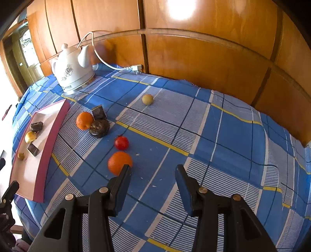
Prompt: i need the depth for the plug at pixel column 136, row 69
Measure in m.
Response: 0.370 m.

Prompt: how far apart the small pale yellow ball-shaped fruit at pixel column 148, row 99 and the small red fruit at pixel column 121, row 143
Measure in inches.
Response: 4.9 in.

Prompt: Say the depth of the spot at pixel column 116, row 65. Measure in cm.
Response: 42.7 cm.

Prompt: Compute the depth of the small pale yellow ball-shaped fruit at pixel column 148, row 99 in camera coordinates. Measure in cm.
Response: 26.9 cm.

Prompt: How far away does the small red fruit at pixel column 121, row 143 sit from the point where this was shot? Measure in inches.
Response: 8.0 in.

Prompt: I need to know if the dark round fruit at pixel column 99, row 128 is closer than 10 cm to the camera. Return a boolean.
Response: False

